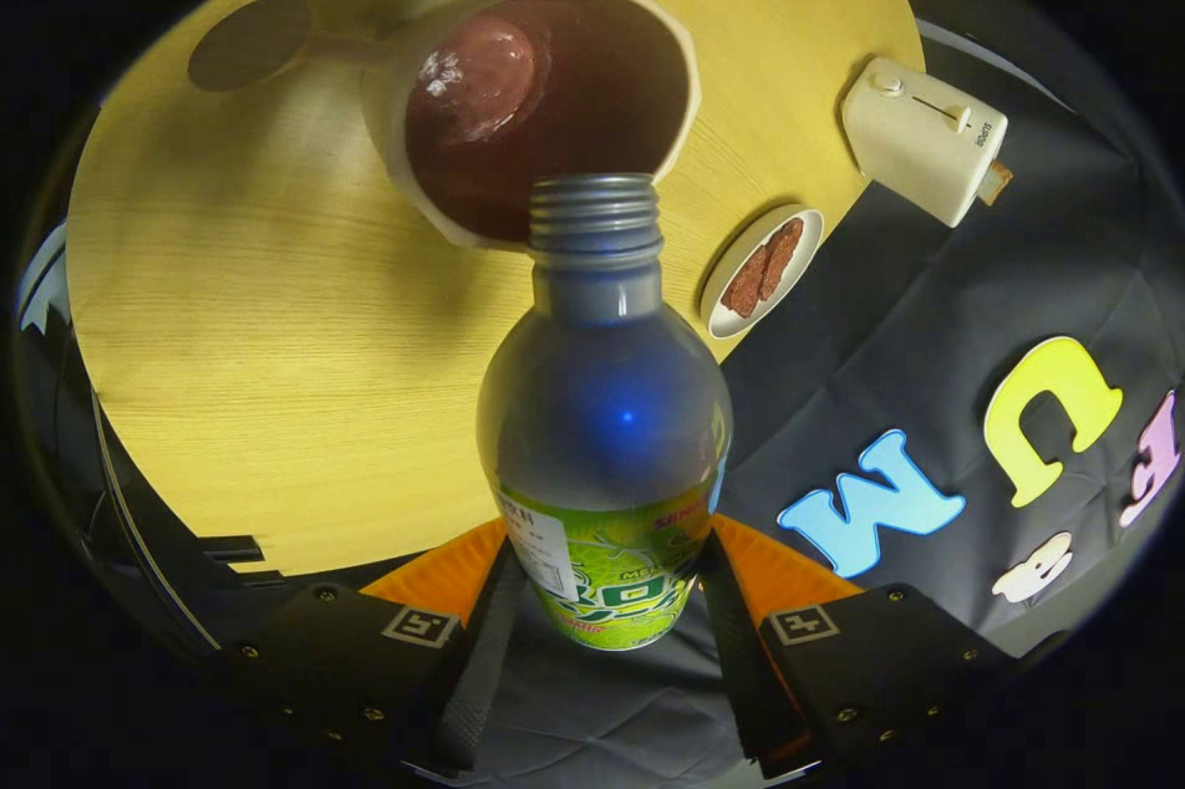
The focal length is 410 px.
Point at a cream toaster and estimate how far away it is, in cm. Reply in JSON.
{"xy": [922, 140], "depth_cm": 24.7}
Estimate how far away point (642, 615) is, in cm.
11.4
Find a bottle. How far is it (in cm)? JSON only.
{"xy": [605, 441], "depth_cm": 7.7}
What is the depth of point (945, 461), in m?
0.53
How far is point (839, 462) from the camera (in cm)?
64.2
